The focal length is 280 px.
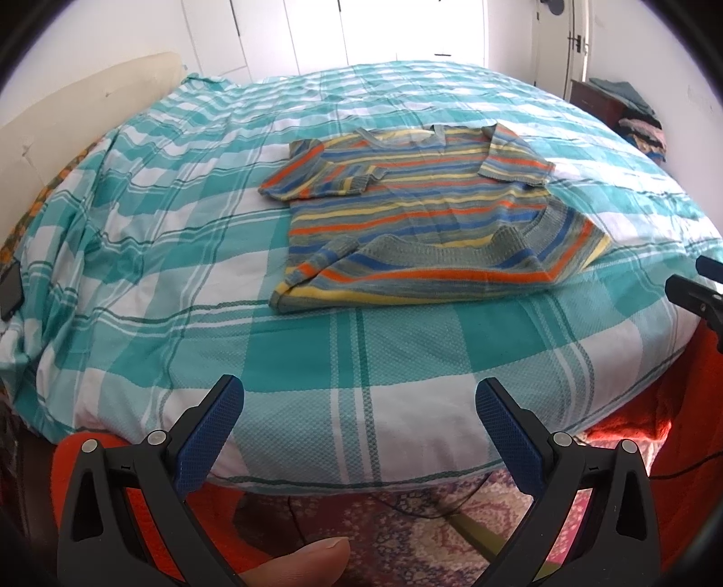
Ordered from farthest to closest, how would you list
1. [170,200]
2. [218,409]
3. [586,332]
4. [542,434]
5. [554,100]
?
1. [554,100]
2. [170,200]
3. [586,332]
4. [218,409]
5. [542,434]

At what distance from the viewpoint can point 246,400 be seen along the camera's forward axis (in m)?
0.186

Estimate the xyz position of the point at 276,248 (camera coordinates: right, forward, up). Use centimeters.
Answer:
(-9.0, 30.0, 5.7)

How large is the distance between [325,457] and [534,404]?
0.488 ft

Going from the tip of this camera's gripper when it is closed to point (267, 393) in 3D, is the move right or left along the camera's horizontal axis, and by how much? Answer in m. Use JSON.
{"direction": "left", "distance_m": 0.066}

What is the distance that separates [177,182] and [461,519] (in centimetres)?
93.0

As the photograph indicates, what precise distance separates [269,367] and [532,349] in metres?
0.205

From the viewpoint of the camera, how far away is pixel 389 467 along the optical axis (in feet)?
0.517

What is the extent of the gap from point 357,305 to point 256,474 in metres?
0.156

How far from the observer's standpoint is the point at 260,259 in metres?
0.292

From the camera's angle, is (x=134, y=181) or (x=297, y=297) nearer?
(x=297, y=297)

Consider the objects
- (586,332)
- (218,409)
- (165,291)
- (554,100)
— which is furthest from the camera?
(554,100)

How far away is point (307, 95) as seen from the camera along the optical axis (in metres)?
0.796

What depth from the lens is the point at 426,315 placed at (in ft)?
0.715

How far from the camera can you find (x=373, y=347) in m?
0.208

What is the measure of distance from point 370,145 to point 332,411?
43.1 cm

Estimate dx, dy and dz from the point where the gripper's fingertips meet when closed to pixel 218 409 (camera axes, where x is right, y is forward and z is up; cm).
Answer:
(-5.0, -4.5, -0.5)

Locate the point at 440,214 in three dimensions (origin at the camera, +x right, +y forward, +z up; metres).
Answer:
(0.094, 0.295, 0.096)

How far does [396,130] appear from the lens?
0.469 metres

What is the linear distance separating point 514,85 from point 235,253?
49.96 inches

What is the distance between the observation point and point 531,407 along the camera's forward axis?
0.513ft

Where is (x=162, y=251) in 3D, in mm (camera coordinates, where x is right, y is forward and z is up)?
(-292, 340, 72)

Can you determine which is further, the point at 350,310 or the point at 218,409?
the point at 350,310

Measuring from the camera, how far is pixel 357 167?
0.387 meters

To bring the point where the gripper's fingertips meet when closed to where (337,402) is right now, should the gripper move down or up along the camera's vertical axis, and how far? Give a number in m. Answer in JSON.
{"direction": "down", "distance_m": 0.036}

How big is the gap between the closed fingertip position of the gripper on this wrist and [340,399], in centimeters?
6.3

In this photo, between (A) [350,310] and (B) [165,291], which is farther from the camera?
(B) [165,291]
